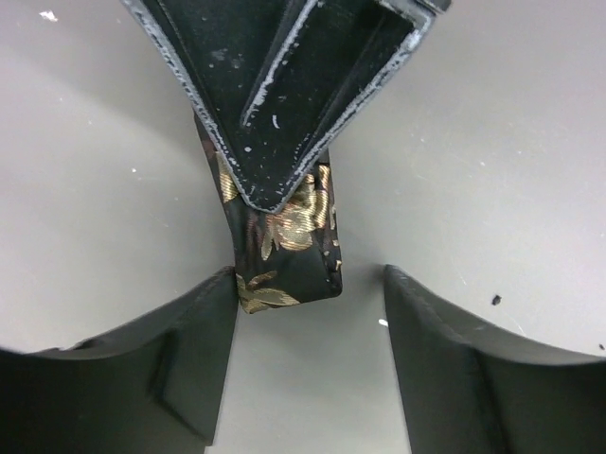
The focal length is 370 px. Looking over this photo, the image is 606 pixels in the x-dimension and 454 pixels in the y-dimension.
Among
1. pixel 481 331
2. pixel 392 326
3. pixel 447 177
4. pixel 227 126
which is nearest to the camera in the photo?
pixel 481 331

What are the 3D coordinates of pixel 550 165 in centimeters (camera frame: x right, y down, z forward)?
(9.6, -2.5, 14.5)

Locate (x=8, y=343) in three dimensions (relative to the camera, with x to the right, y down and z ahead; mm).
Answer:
(-131, 51, 160)

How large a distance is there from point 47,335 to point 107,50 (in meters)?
0.123

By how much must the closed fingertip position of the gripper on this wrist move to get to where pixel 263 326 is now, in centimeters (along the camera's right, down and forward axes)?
(-2.0, 2.3, 0.7)

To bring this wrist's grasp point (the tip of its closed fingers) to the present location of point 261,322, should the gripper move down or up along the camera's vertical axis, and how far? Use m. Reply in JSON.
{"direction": "down", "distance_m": 0.021}

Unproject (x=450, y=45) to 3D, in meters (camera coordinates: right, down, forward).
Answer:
(0.055, -0.070, 0.142)

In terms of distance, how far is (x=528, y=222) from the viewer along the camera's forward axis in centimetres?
14.8

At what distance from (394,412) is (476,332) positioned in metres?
0.095

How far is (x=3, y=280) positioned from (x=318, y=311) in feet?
0.447

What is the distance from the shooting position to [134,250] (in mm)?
154

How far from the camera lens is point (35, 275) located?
157 millimetres

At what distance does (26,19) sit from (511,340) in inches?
7.90

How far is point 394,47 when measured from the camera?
0.081m

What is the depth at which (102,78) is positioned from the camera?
148 mm

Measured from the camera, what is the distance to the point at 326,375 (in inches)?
6.19

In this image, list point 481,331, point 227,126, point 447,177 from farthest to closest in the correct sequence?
1. point 447,177
2. point 227,126
3. point 481,331

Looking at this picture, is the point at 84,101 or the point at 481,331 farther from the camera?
the point at 84,101

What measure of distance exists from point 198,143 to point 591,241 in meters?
0.163

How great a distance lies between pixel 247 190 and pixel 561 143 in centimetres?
12.3

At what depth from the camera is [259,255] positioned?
0.425 ft

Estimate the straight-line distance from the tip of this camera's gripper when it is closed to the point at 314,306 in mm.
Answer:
15

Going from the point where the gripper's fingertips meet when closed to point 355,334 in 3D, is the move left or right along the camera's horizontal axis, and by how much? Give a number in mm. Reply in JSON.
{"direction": "right", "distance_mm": 19}

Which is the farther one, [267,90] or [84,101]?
[84,101]

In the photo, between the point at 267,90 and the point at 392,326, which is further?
the point at 392,326

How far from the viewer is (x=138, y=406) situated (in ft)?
0.208

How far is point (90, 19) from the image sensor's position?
0.146 meters
